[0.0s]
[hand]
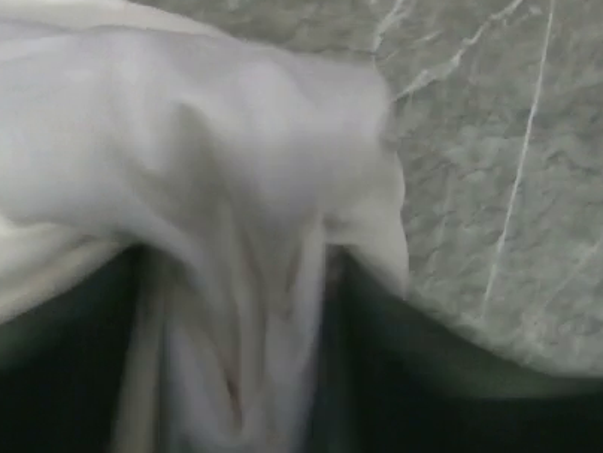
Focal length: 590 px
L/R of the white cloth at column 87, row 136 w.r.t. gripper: left
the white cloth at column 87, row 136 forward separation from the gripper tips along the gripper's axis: 4.8 centimeters
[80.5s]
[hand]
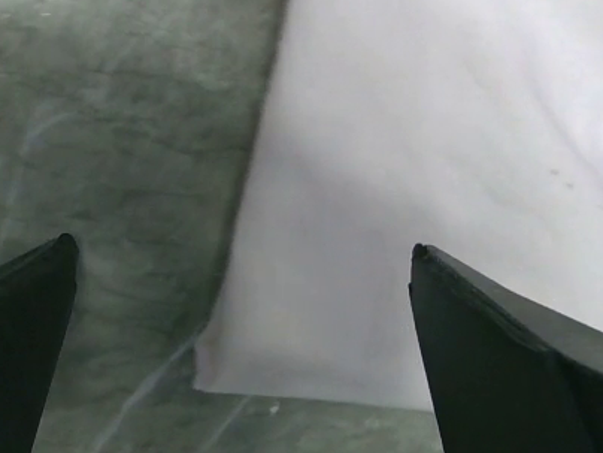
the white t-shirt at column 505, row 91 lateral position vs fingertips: right 8.5 centimeters
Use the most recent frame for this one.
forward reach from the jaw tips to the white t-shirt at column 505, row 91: 6.6 centimeters
